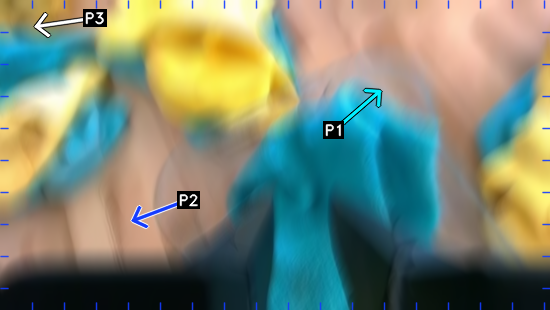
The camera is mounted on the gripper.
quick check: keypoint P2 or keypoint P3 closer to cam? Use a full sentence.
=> Looking at keypoint P2 and keypoint P3, what sits nearer the lens is keypoint P2.
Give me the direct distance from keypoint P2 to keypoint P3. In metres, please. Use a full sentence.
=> As the crow flies, keypoint P2 to keypoint P3 is 0.293 m.
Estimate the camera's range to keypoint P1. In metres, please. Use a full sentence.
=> Looking through the camera, keypoint P1 is about 0.270 m away.
